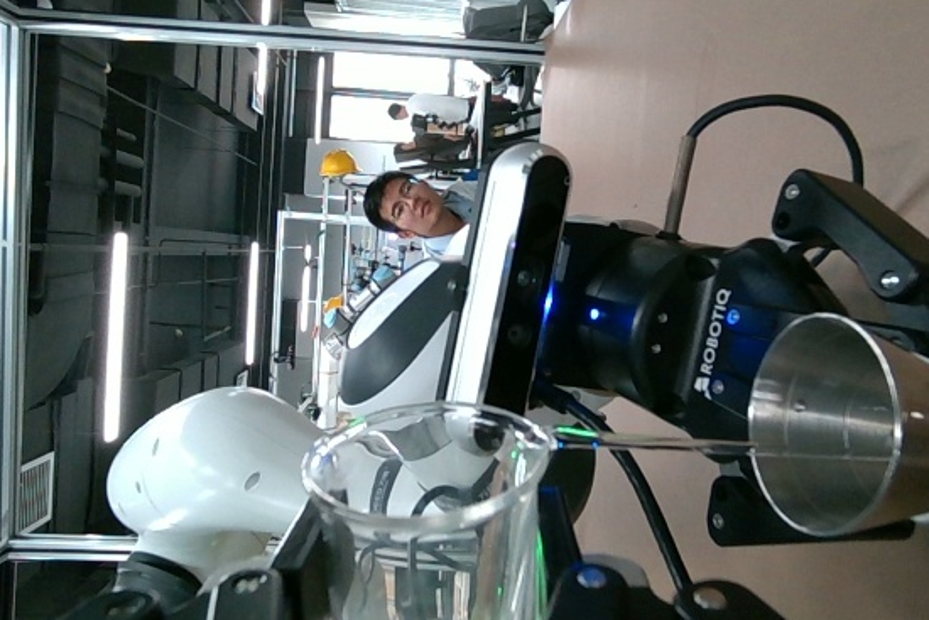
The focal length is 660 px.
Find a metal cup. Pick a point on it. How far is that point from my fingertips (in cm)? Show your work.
Where the fingertips would meet: pixel (438, 517), depth ≈ 16.4 cm
Metal cup: pixel (874, 436), depth ≈ 15.2 cm
Forward = object depth − fingertip depth = 15.2 − 16.4 = -1.2 cm
Right of the fingertips ≈ 10.3 cm
Down from the fingertips ≈ -2.3 cm
Total distance = √(forward² + right² + down²) = √((-1.2)² + 10.3² + (-2.3)²) = 10.6 cm
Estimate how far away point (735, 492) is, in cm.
23.4
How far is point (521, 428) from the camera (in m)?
0.155
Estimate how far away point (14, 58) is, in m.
1.425
